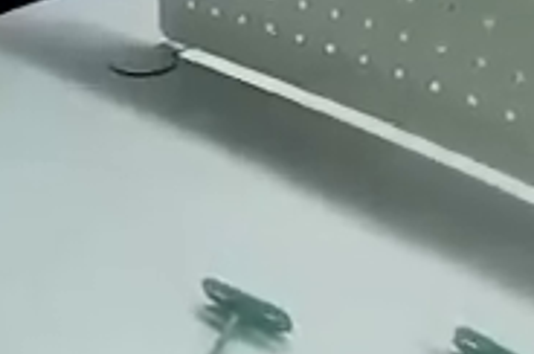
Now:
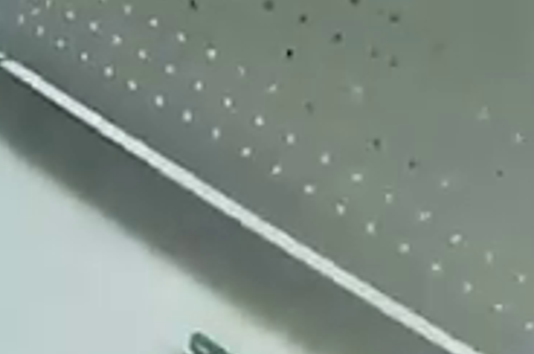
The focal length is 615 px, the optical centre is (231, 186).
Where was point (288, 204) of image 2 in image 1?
[530, 152]
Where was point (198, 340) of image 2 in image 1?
[463, 334]
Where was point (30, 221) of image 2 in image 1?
[250, 225]
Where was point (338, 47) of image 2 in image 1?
out of view
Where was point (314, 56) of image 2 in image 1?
out of view
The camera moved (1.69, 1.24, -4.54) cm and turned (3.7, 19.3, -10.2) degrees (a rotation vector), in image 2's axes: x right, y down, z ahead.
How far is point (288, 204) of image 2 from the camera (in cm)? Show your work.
Match in image 1: (530, 152)
Lens distortion: too large to triangulate
Estimated depth ~ 42.8 cm
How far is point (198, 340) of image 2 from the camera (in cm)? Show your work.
Match in image 1: (463, 334)
Lens distortion: too large to triangulate
Estimated depth ~ 30.5 cm
